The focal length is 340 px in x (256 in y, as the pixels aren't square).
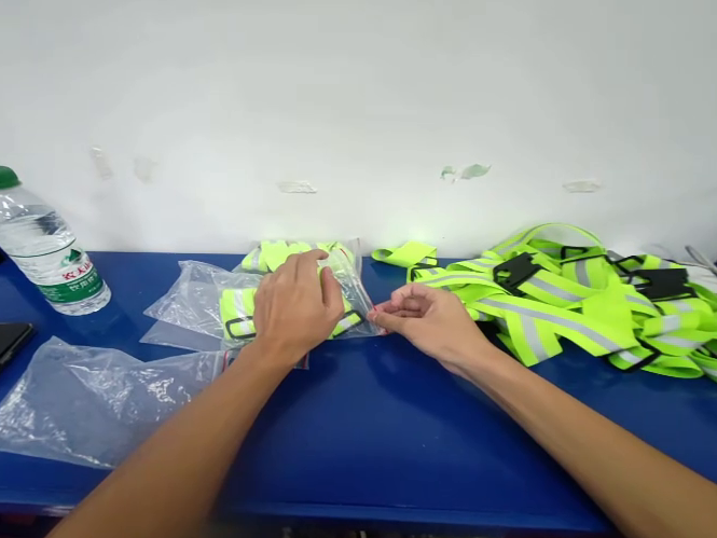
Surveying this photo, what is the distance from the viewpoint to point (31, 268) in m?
0.290

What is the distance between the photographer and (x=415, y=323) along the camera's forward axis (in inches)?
12.44

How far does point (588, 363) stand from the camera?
41.6cm

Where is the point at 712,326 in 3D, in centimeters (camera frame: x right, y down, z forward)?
(32.6, 7.2, 39.1)

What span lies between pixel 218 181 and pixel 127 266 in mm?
265

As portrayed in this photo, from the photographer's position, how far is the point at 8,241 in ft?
0.873

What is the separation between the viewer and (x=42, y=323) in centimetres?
35.7

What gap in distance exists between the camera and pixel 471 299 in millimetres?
431

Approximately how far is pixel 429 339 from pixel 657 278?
1.107 ft

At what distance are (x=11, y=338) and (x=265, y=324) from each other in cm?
30.6

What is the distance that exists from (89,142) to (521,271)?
0.576m

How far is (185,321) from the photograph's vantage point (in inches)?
14.12

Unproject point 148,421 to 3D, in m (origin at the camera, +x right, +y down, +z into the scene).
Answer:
(-0.180, 0.174, 0.262)

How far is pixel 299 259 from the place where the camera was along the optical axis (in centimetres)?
32.0

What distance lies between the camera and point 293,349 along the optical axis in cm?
29.6

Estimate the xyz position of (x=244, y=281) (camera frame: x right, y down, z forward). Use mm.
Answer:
(-126, 19, 355)

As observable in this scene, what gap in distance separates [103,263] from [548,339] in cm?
62.2
